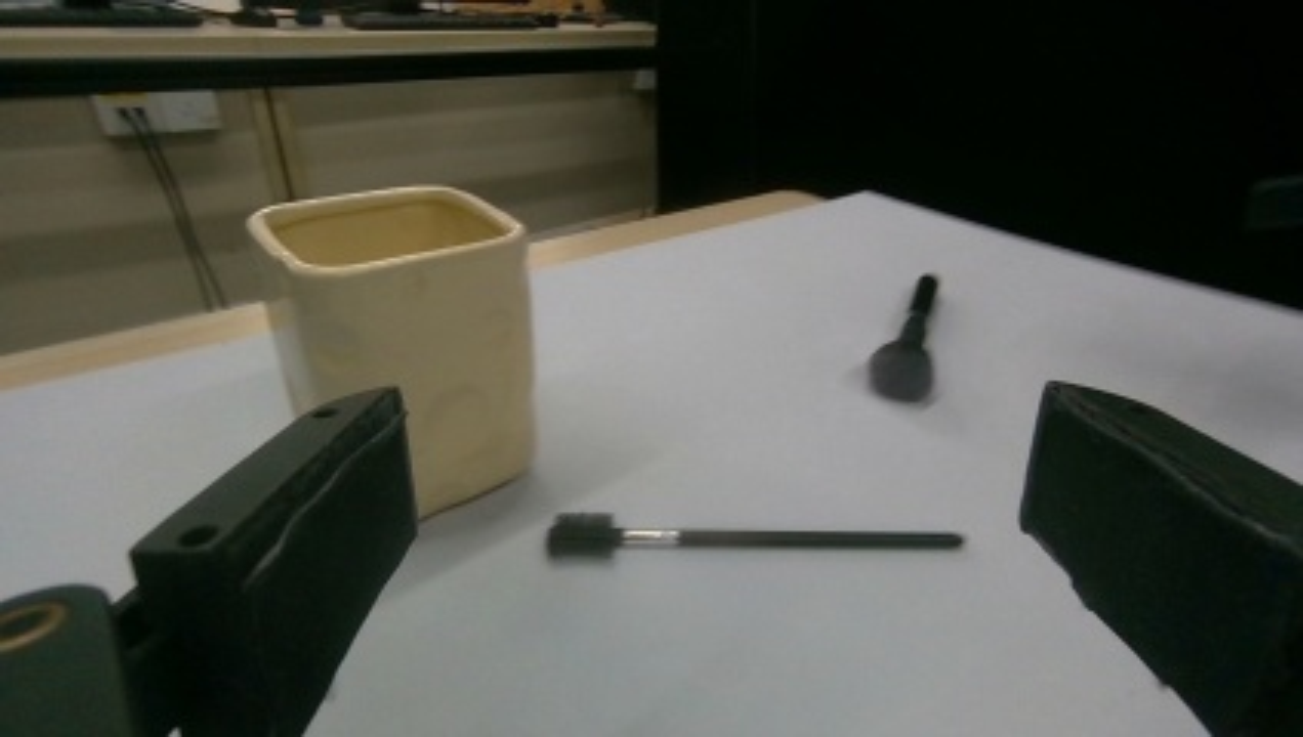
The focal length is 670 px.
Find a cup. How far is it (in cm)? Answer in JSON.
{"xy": [401, 336], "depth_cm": 21.6}
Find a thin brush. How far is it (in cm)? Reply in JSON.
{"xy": [739, 538], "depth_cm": 26.0}
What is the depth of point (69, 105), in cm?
105.1
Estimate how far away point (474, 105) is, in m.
1.529
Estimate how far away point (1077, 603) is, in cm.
24.1
